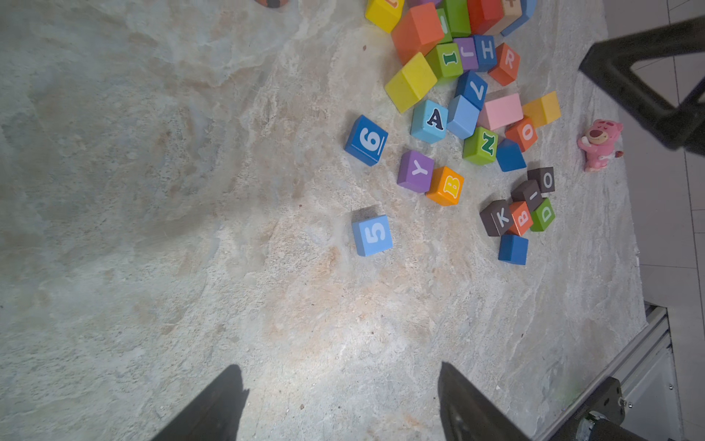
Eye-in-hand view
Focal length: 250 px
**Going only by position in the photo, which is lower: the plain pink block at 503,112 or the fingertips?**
The fingertips

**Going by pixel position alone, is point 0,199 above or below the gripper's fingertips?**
Above

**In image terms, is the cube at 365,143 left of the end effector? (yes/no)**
No

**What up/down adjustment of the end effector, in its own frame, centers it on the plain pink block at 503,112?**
Up: 7.5 cm

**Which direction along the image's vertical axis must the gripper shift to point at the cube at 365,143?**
Up

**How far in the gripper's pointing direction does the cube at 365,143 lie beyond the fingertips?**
Roughly 16.1 cm

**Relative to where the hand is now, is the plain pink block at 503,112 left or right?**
Right

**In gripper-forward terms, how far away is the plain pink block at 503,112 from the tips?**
Roughly 24.3 cm

